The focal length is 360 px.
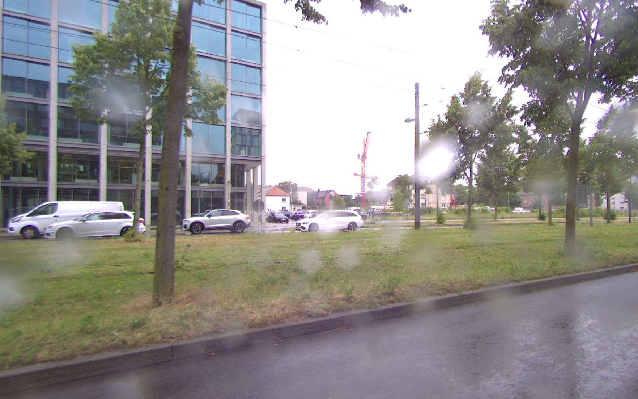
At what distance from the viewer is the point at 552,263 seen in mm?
7455

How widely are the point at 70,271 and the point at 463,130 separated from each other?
21.7 metres

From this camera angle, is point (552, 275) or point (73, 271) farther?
point (73, 271)

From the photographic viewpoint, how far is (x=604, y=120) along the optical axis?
1348 inches

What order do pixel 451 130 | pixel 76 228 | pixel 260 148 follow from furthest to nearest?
pixel 260 148 > pixel 451 130 > pixel 76 228

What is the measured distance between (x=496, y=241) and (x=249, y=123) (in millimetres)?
33084

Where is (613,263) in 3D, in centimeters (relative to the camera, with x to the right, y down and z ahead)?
(663, 137, 779)

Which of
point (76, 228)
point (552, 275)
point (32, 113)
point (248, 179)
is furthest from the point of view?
point (248, 179)

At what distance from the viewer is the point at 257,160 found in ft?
136

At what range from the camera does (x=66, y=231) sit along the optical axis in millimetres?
17613

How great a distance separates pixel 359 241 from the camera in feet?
41.8

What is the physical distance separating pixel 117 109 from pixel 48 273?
9.28 metres

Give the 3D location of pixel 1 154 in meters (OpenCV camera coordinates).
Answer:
(-19.77, -2.70, 22.88)

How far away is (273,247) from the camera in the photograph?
11.3 meters

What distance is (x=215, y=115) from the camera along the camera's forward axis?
15621 millimetres

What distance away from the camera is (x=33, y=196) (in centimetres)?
3307

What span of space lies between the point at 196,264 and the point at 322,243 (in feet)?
16.4

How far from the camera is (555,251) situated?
934cm

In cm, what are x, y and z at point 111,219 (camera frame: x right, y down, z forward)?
(-1043, 100, 1830)

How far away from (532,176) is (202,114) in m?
47.1

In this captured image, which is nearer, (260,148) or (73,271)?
(73,271)

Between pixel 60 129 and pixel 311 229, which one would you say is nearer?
pixel 311 229

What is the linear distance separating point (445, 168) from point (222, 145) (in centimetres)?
2437
